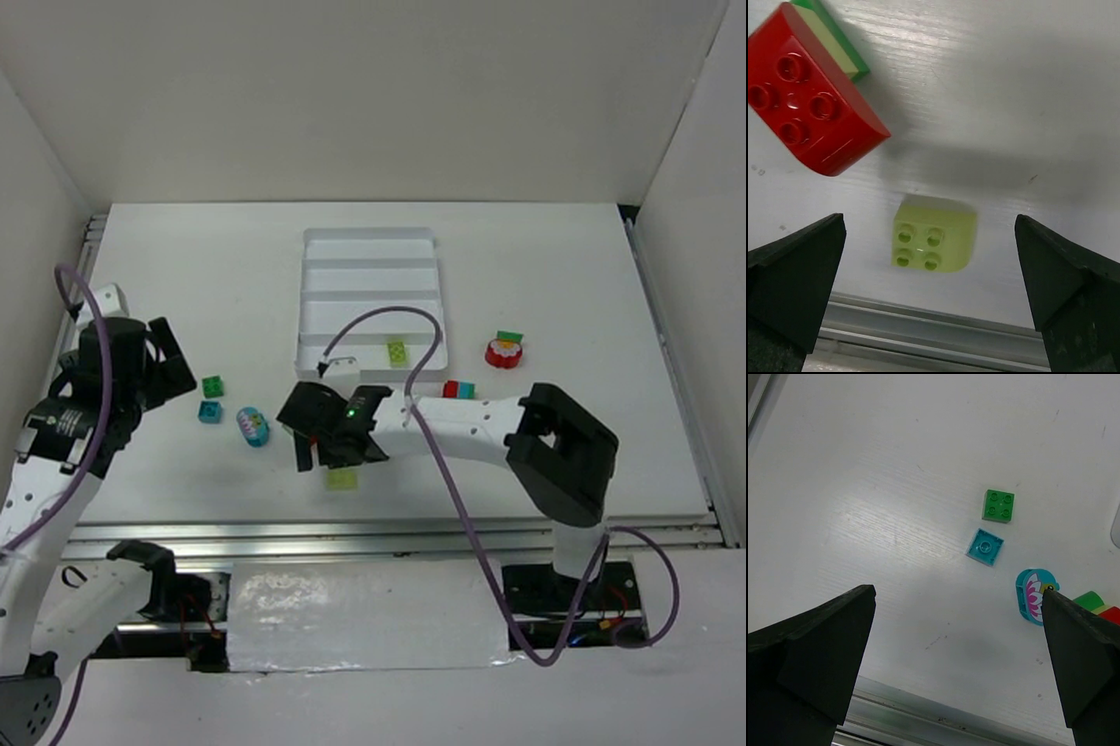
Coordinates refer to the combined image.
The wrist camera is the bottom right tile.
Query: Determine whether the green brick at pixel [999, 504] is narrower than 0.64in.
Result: no
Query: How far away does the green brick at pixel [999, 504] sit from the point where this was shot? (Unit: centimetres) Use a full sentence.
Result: The green brick at pixel [999, 504] lies at roughly 34.8cm from the camera.
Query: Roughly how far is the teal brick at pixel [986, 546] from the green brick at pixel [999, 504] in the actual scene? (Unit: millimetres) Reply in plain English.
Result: Straight-line distance, the teal brick at pixel [986, 546] to the green brick at pixel [999, 504]: 49mm.
